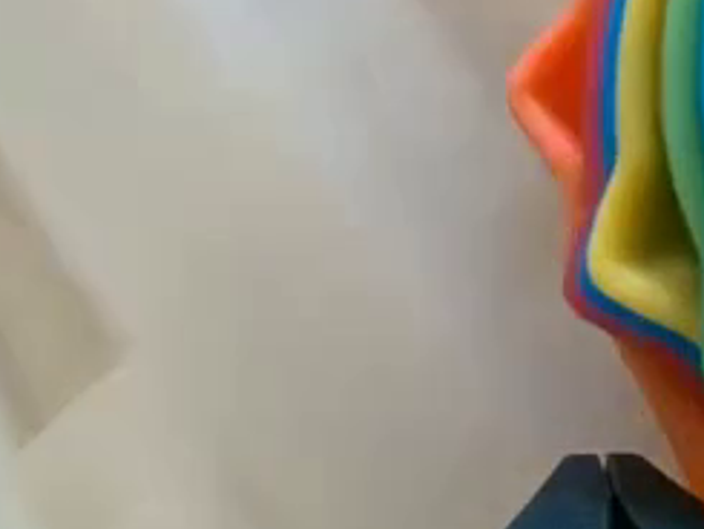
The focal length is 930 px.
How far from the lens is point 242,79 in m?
0.173

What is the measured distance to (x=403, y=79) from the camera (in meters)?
0.160

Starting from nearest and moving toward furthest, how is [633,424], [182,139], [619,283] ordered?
1. [619,283]
2. [633,424]
3. [182,139]

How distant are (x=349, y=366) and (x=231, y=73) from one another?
0.185 feet

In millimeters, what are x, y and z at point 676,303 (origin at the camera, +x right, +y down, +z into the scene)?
(29, 3, 79)

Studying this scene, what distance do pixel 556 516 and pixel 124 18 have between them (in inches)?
5.33

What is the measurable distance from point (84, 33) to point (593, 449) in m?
0.121

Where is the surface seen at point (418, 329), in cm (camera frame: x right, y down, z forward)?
(1.2, 1.1, 15.8)

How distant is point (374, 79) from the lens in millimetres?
162

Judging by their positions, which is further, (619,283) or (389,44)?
(389,44)

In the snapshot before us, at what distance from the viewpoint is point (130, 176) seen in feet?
0.602

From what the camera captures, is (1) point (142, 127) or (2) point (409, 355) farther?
(1) point (142, 127)

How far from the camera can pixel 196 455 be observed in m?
0.177

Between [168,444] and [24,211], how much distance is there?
2.12 inches

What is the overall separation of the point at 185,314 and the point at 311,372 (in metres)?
0.027

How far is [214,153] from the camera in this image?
0.176 metres

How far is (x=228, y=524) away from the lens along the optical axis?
17.4 cm

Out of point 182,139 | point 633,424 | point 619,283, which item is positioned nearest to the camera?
point 619,283

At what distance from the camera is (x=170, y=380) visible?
18.0cm

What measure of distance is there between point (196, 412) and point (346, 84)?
0.214 feet

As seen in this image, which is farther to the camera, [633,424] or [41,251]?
[41,251]

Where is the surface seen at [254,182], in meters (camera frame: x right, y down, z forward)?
(-0.016, -0.014, 0.172)

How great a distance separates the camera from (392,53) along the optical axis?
0.161m
